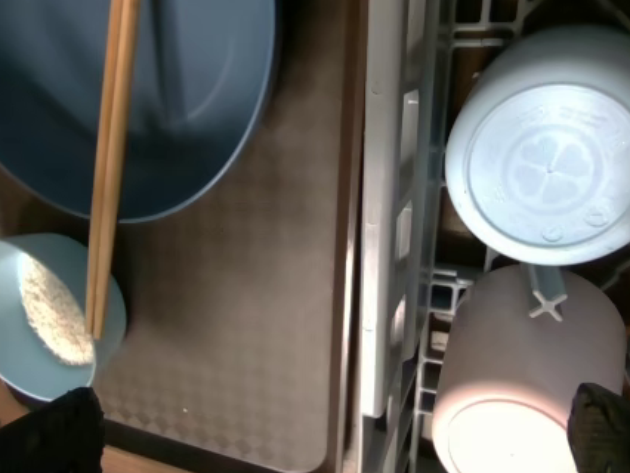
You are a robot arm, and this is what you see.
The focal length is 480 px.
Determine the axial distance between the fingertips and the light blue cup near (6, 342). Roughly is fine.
0.20 metres
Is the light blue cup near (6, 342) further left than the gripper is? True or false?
true
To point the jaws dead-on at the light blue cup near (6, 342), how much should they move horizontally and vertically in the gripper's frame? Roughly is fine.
left 0.22 metres; down 0.12 metres
